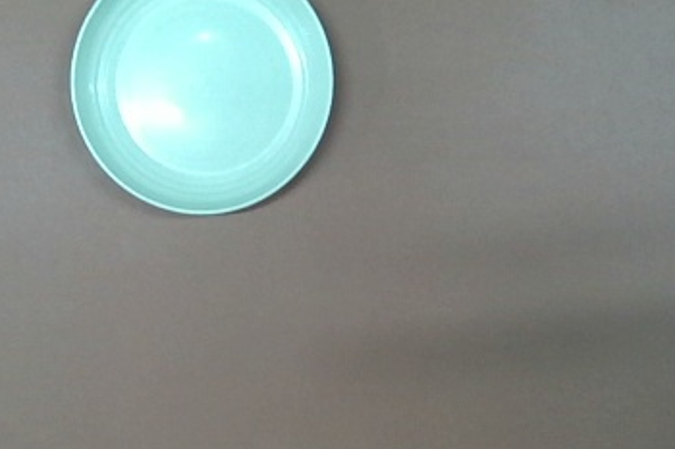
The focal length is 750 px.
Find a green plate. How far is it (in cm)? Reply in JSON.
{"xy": [203, 64], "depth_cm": 58.4}
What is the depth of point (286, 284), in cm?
61.0
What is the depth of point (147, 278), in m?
0.612
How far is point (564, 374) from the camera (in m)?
0.614
